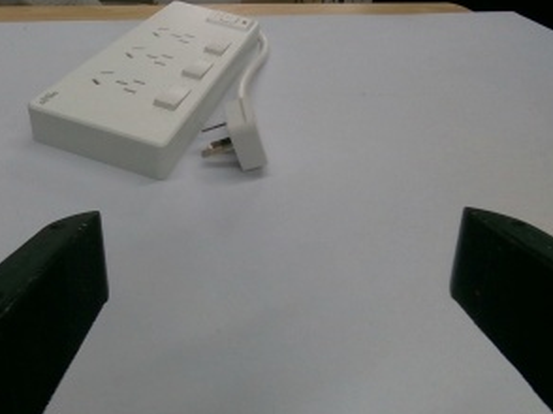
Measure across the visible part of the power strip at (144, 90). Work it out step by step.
Physical span ≈ 13.3 cm
Edge pixels: (47, 90), (249, 90)
Span in the image = 249 − 47 = 202 px
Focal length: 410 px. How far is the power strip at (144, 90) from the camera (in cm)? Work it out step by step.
Depth = focal length × physical span / span in the image = 410 × 13.3 / 202 = 27.0 cm
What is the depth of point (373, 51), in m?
0.427
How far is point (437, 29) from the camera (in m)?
0.514
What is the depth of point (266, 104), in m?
0.320
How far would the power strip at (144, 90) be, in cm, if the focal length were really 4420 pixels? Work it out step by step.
Depth = focal length × physical span / span in the image = 4420 × 13.3 / 202 = 291.0 cm
